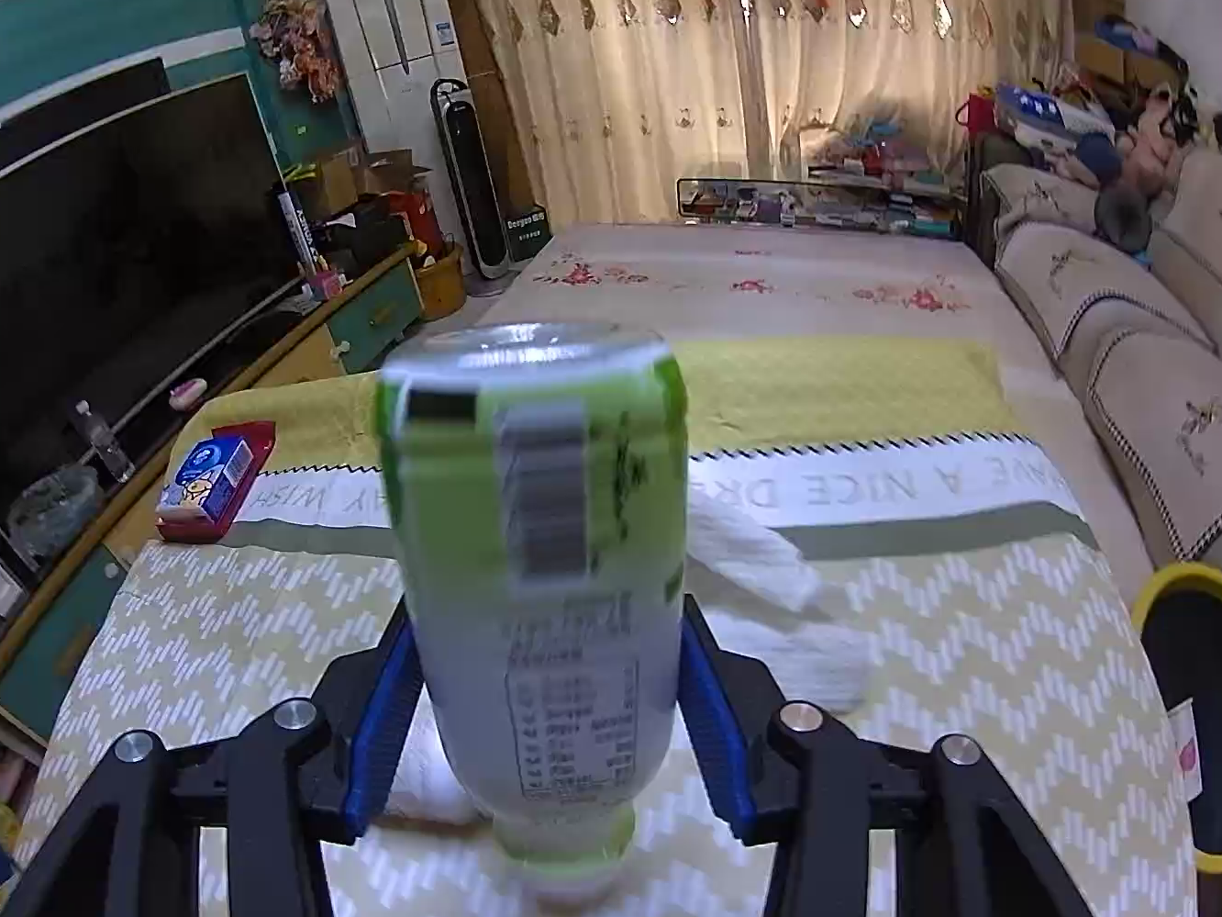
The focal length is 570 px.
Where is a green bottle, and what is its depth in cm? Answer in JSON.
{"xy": [543, 566], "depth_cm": 8.1}
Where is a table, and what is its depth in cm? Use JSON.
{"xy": [965, 695], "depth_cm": 17.1}
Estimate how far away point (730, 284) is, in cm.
163.8
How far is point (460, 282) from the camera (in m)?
2.24
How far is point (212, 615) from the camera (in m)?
0.28
